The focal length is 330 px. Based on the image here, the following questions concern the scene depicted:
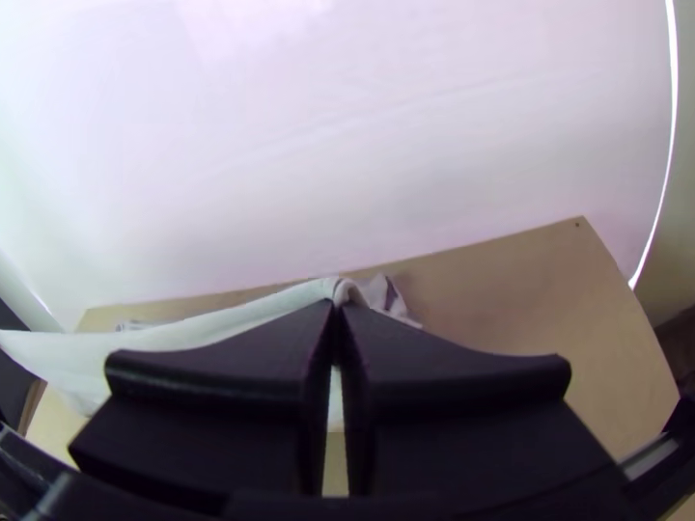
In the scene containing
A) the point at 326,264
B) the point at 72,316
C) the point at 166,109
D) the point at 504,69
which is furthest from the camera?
the point at 72,316

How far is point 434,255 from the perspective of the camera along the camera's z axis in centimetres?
49.5

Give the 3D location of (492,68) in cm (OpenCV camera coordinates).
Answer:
(18.7, -23.6, 33.7)

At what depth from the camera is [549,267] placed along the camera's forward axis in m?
0.395

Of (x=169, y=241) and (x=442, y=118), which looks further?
(x=169, y=241)

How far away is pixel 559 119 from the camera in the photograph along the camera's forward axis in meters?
0.372

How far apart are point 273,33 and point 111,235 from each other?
52.0cm

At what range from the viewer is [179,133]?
413 millimetres

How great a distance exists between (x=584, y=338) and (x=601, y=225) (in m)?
0.296

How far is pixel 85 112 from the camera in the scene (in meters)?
0.377

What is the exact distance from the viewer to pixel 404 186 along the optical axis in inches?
18.01

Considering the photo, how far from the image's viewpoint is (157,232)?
0.544m

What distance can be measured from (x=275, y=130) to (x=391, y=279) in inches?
10.61

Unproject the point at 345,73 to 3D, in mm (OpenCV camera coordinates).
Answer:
(-2, -225, 356)

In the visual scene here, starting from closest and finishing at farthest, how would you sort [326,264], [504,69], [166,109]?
1. [504,69]
2. [166,109]
3. [326,264]

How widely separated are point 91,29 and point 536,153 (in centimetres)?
69.1

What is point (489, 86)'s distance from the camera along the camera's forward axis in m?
0.354

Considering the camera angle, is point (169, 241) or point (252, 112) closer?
point (252, 112)

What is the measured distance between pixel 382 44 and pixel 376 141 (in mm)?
129

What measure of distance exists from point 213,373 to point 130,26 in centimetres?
49.6

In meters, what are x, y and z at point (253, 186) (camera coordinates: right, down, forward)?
(-0.140, -0.108, 0.471)

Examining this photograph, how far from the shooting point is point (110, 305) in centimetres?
72.6
